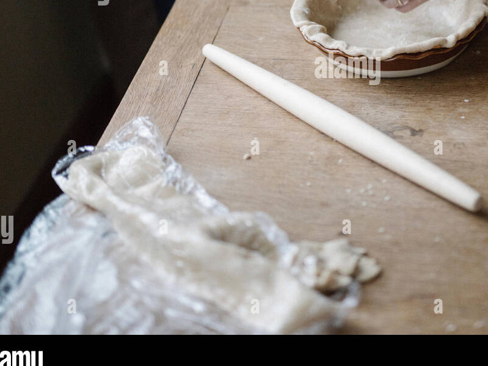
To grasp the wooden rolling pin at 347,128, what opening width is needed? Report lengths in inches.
The wooden rolling pin at 347,128: about 1.3 in.
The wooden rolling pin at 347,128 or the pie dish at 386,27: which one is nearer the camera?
Pretty sure it's the wooden rolling pin.
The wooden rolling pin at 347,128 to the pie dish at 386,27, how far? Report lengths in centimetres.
Roughly 26.7 cm in a straight line.
